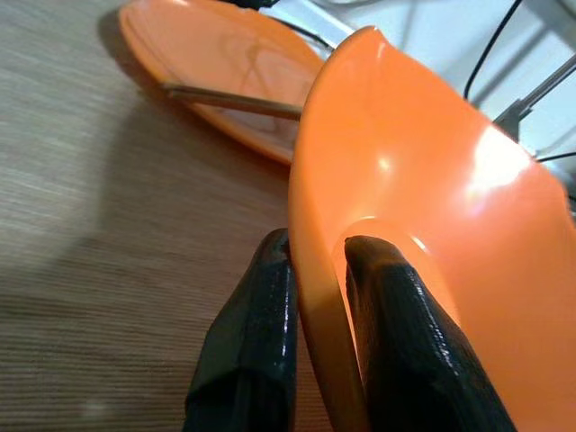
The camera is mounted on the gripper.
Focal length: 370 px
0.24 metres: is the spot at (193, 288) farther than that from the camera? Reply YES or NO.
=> NO.
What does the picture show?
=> Two dark gripper fingers straddle the rim of a tilted orange bowl above a wood-grained surface, with another orange dish and a thin brown stick behind it.
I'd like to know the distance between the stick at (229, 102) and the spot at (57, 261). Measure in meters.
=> The distance is about 0.111 metres.
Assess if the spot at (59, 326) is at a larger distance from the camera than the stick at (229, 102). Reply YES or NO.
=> NO.
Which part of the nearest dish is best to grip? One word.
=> Rim
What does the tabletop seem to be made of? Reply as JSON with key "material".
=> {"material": "wood"}
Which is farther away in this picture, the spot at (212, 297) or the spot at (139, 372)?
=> The spot at (212, 297).
